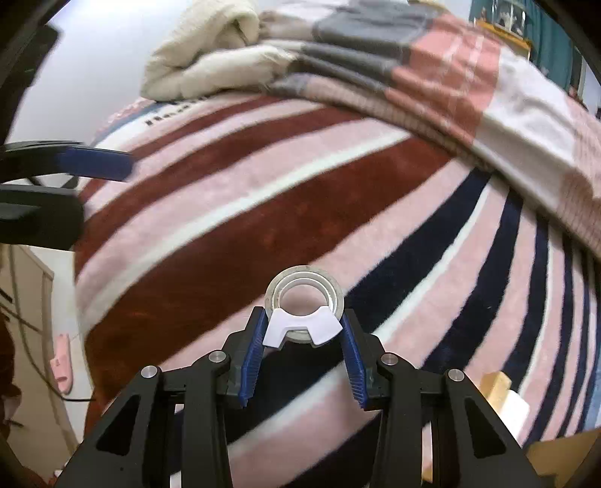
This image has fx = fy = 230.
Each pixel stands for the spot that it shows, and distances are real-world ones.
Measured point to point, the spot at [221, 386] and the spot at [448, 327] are 14.8 cm apart.
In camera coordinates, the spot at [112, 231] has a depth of 18.4 cm.
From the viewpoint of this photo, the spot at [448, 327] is 13.3 cm away.
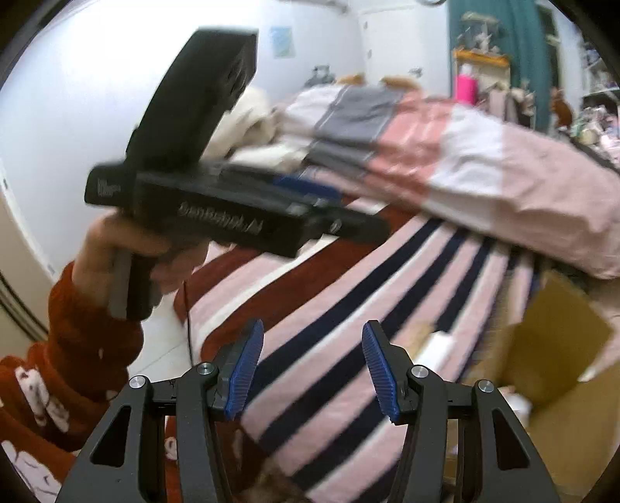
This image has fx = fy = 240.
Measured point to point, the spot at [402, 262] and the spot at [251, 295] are 27.6 cm apart.
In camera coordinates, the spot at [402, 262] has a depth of 41.8 cm.
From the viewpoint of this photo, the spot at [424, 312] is 33.2 cm away.
